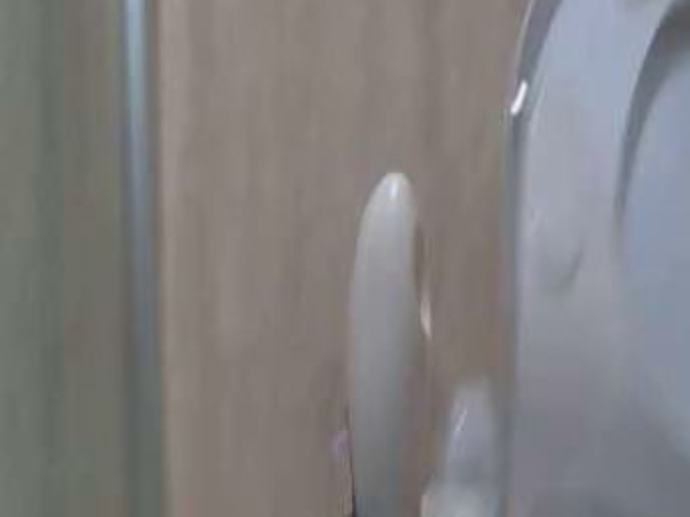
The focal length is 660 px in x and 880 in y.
Question: Say whether the spot at pixel (306, 503) is located less than 200 cm from the camera that shot this. (Y/N)
Answer: Y.

Question: In this picture, how far from the camera is the spot at pixel (222, 322)? I need it in cm. Answer in a sentence.
Answer: The spot at pixel (222, 322) appears at a camera distance of 81.9 cm.

Question: What depth does the camera see the spot at pixel (320, 228) at? I need it in cm. Answer in a sentence.
Answer: By my estimate, the spot at pixel (320, 228) is 81.8 cm from the camera.

Question: How far does the spot at pixel (250, 145) lie from the point of view of this shot? I need it in cm. Answer in a sentence.
Answer: Relative to the camera, the spot at pixel (250, 145) sits at a depth of 82.9 cm.

Question: The spot at pixel (226, 276) is how far from the camera? I need it in cm. Answer in a sentence.
Answer: Seen from the camera, the spot at pixel (226, 276) lies at a depth of 82.1 cm.

